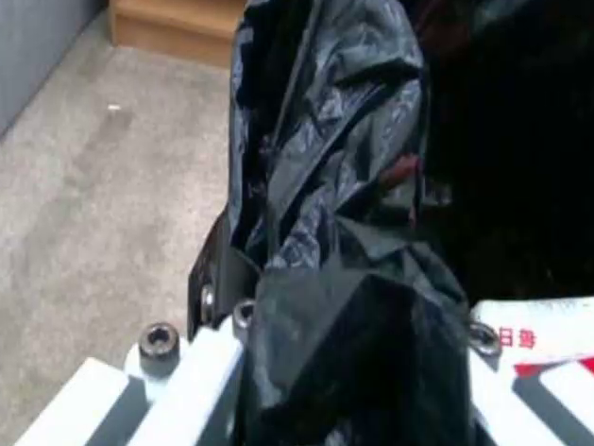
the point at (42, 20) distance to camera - 74.0 centimeters
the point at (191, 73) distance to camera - 90.9 centimeters
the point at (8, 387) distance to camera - 43.8 centimeters
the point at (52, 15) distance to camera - 77.0 centimeters
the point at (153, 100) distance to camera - 81.8 centimeters
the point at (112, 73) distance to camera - 84.9 centimeters
